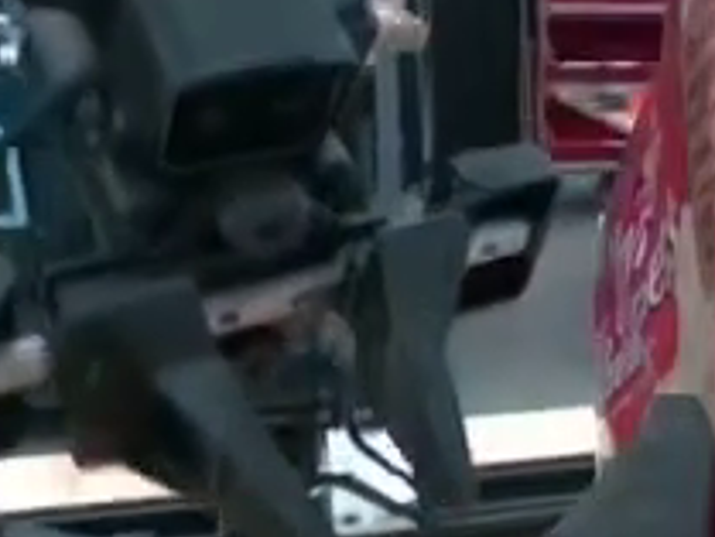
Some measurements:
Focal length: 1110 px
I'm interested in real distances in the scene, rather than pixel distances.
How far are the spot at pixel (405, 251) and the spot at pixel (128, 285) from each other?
66 millimetres

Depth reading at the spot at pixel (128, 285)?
269 millimetres

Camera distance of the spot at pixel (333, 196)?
299 millimetres

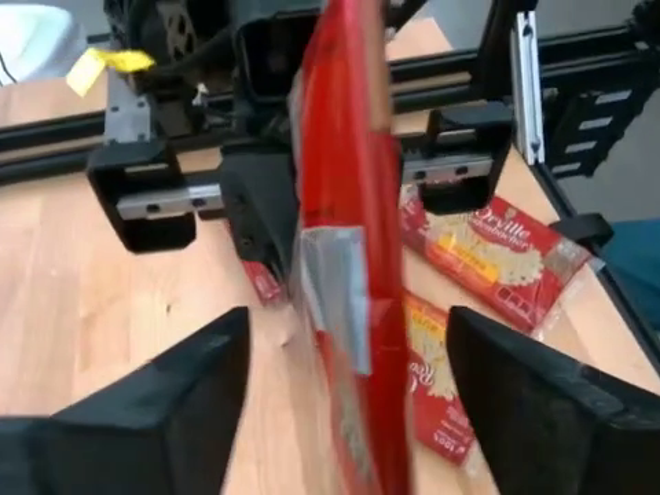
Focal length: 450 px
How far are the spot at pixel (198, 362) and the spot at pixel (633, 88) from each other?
674 millimetres

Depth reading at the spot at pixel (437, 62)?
549 millimetres

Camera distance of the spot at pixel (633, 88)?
567 millimetres

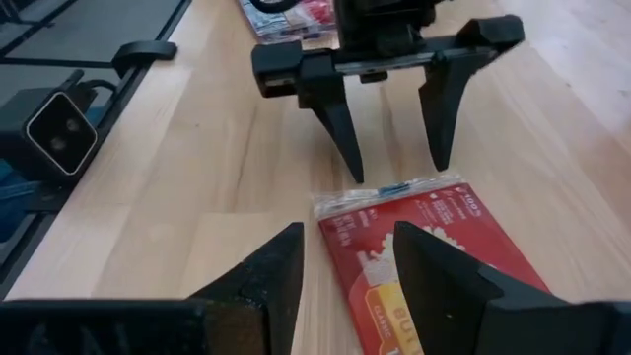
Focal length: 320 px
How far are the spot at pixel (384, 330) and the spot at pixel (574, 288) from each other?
118 millimetres

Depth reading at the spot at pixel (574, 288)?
178 millimetres

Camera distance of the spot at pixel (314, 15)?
366 millimetres

